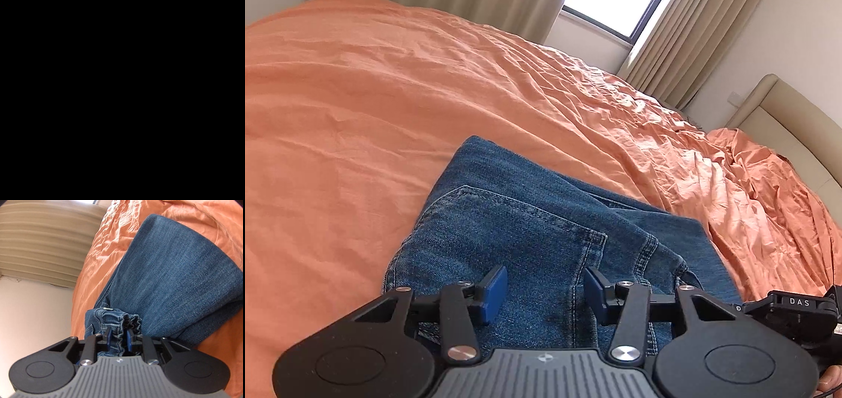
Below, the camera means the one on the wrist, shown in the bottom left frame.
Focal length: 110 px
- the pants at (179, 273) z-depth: 0.11 metres
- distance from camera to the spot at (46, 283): 1.70 metres
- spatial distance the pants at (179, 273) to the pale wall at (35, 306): 1.80 metres
